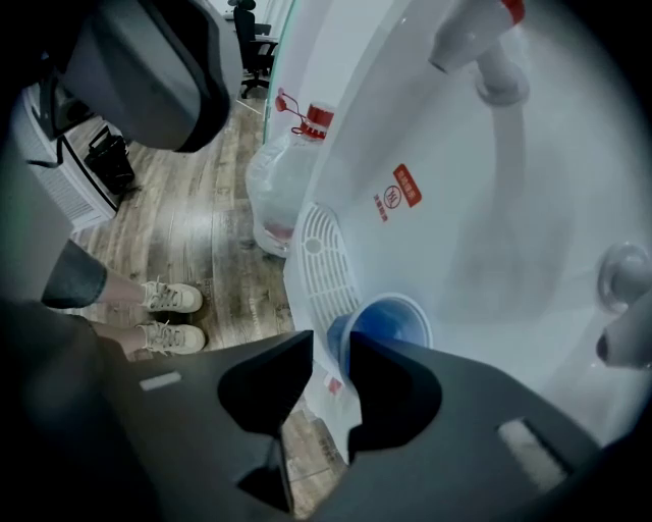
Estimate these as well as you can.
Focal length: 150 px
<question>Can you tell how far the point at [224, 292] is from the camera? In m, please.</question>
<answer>0.503</answer>
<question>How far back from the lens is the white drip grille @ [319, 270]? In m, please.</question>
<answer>0.174</answer>
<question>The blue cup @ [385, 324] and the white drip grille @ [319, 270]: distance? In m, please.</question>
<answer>0.090</answer>
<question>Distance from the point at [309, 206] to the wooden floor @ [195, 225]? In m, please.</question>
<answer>0.641</answer>
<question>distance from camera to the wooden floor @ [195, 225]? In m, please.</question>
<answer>0.534</answer>
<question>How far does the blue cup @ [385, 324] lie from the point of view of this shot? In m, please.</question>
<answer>0.120</answer>
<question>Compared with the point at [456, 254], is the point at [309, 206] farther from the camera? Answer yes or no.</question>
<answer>Yes</answer>
